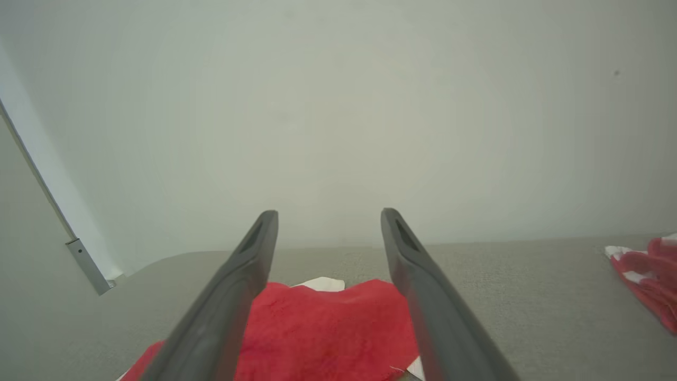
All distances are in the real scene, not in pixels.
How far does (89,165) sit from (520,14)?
124.8cm

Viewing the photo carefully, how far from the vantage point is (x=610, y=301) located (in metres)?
0.238

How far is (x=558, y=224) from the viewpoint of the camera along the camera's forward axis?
472 millimetres

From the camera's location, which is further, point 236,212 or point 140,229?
point 140,229

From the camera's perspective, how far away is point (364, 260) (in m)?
0.421

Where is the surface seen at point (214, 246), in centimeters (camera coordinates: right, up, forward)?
(-38.3, -11.9, 79.1)

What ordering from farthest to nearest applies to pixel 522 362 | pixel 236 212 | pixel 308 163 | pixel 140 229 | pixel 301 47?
1. pixel 140 229
2. pixel 236 212
3. pixel 308 163
4. pixel 301 47
5. pixel 522 362

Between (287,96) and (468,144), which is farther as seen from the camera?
(287,96)

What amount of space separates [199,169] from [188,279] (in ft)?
1.099

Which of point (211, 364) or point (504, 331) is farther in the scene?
point (504, 331)

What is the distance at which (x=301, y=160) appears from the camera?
0.597m

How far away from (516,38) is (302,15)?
1.240ft

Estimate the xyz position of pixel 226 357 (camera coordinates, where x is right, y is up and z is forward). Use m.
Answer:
(-0.027, -0.037, 0.062)

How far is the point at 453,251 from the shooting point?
39.1 cm

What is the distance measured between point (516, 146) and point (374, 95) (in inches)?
10.80

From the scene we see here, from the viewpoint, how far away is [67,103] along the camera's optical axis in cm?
79.4

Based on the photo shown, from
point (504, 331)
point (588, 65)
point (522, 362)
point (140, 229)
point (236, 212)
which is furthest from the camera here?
point (140, 229)

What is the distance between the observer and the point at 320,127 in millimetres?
555

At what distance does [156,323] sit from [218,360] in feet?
1.389

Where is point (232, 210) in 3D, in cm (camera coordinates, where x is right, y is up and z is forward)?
(-29.5, -0.7, 71.8)

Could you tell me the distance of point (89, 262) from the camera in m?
0.951

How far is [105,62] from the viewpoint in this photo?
2.231 ft

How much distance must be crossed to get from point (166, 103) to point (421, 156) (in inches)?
25.77
